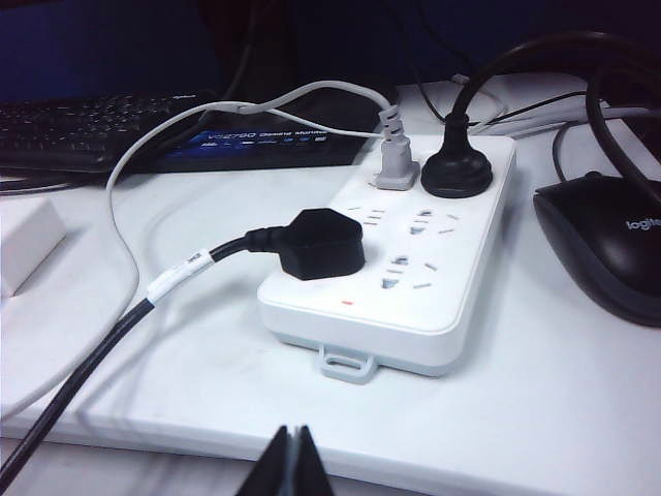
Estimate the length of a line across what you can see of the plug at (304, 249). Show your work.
Physical size ≈ 3.2 cm
Edge pixels: (300, 212), (308, 279)
Size in the image = √((308 - 300)² + (279 - 212)²) = 67 px
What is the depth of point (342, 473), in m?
0.175
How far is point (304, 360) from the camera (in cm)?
20.7
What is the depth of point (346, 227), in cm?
20.2
